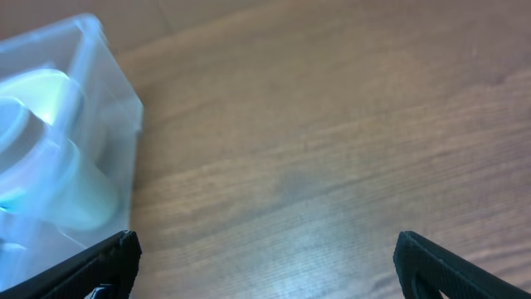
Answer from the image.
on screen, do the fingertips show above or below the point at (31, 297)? above
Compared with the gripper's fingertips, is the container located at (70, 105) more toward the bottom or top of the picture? top
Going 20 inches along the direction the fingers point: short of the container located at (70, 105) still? no
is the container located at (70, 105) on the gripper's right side no
